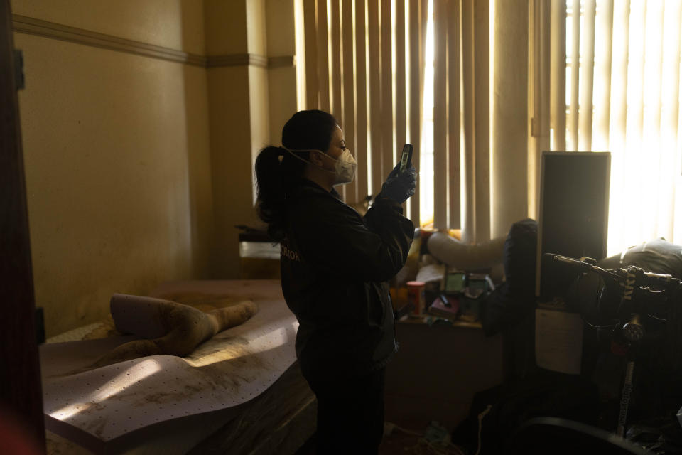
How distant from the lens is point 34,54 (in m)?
2.45

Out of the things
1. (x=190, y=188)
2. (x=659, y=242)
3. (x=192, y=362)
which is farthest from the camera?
(x=190, y=188)

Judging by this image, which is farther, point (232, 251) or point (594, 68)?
point (232, 251)

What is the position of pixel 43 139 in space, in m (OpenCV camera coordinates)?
(-1.24, -0.37, 2.50)

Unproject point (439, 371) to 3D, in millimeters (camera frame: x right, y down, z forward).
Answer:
(475, 694, 2891)

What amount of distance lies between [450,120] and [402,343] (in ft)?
3.97

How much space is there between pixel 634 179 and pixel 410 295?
1.22m

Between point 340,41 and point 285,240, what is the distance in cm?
196

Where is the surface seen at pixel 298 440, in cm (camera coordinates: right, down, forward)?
(-17, 83, 234)

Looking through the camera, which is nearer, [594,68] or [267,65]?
[594,68]

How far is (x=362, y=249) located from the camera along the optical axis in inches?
62.0

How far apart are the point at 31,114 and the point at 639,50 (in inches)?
107

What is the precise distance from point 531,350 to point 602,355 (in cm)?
33

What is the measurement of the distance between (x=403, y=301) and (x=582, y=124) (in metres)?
1.26

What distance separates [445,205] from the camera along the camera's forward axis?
3271mm

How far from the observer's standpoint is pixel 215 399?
69.7 inches

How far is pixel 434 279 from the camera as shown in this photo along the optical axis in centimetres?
315

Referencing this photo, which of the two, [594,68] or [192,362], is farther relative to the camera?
[594,68]

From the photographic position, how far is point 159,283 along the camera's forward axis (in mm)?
3188

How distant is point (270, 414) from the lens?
215 cm

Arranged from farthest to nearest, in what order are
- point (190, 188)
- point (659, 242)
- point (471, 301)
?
point (190, 188), point (471, 301), point (659, 242)

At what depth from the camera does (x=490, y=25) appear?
3.12 m

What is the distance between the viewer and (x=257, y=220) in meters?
3.48
